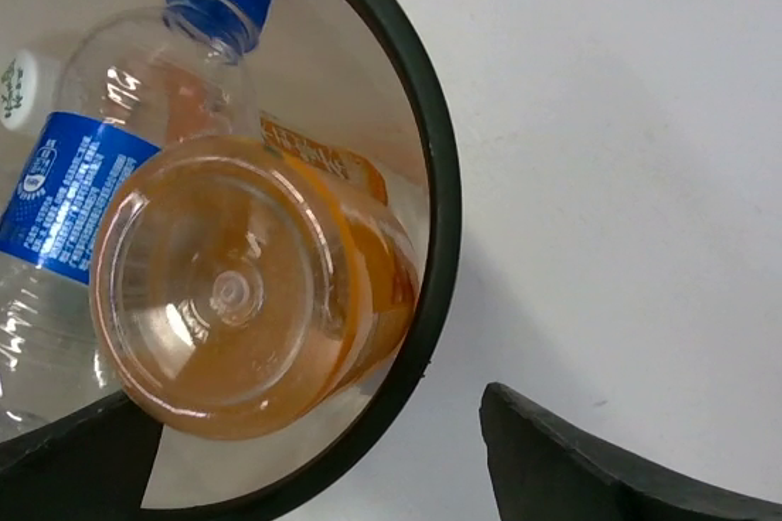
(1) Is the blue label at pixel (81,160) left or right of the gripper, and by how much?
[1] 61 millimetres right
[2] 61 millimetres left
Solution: [2] 61 millimetres left
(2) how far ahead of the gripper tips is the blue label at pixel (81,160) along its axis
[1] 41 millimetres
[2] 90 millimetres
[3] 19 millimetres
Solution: [1] 41 millimetres
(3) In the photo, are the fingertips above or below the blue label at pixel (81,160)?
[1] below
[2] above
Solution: [1] below
